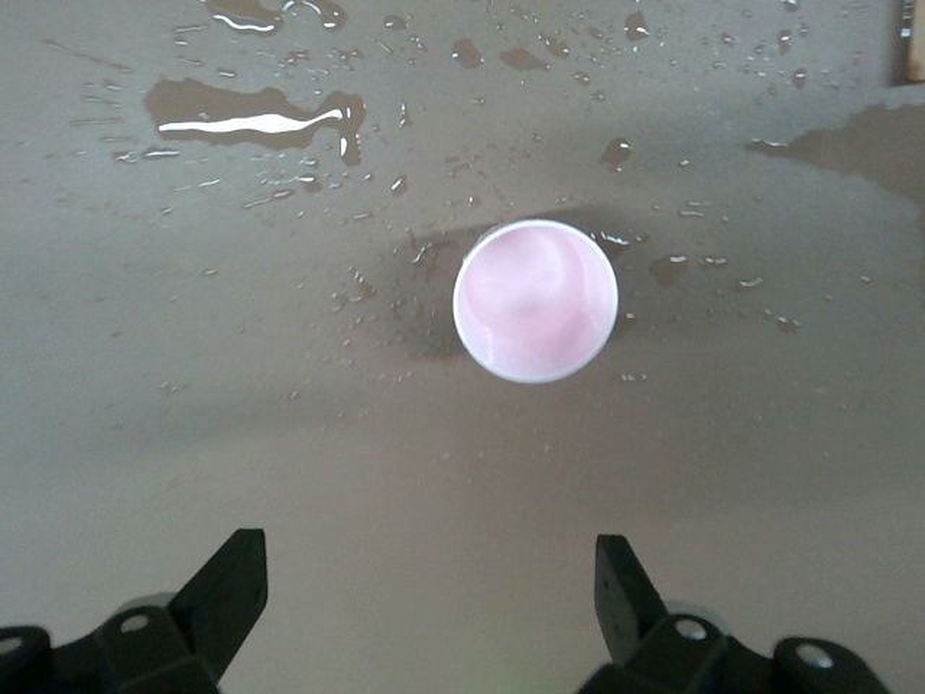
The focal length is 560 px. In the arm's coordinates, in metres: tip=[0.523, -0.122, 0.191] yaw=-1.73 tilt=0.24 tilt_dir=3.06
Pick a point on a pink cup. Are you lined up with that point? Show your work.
Pink cup: pixel (535, 297)
Going straight down, the gripper lands at: (443, 348)
Offset right in the image ≈ 0.054 m
Offset up in the image ≈ 0.038 m
Image right, in the arm's axes = (cos(yaw), sin(yaw)) = (cos(-1.73), sin(-1.73)) = (-0.159, -0.987)
Image up, in the arm's axes = (-sin(yaw), cos(yaw)) = (0.987, -0.159)
Move = offset right × image right + offset up × image up = 0.054 × (-0.159, -0.987) + 0.038 × (0.987, -0.159) = (0.029, -0.059) m
New position = tip + move = (0.523, -0.122) + (0.029, -0.059) = (0.552, -0.181) m
Distance to move = √(0.029² + (-0.059)²) = 0.066 m
Lined up (within 0.02 m)? 0.066 ≥ 0.02, so no
